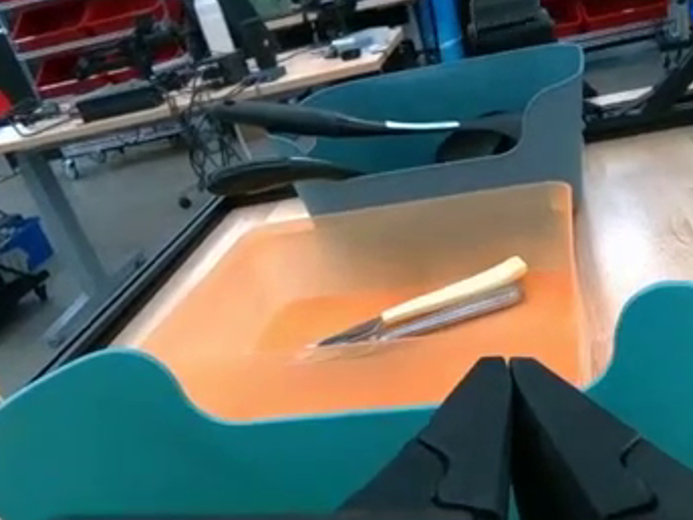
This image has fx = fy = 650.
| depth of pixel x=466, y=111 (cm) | 64 |
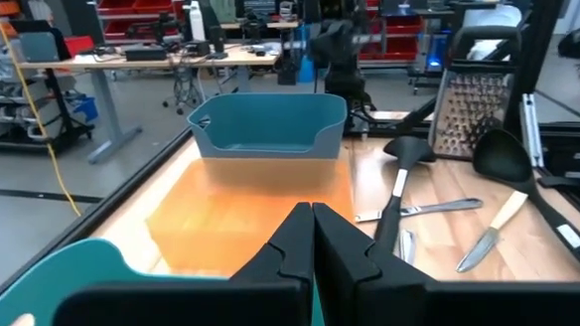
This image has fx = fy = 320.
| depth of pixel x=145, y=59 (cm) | 213 |
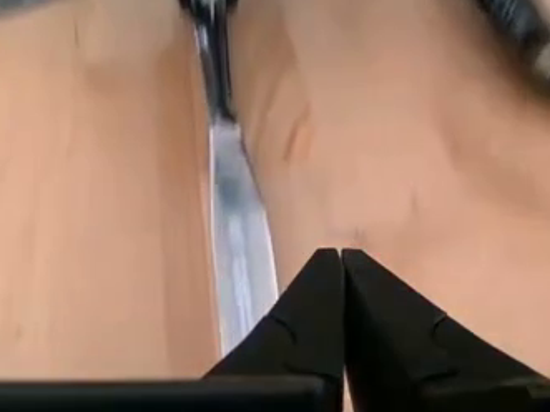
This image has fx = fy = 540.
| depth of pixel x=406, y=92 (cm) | 22 |
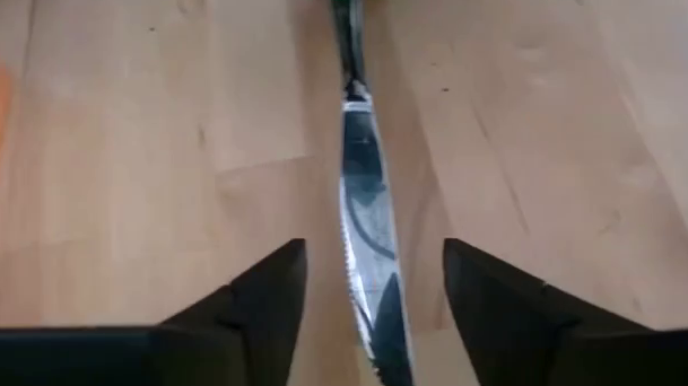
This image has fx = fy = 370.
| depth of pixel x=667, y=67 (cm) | 18 |
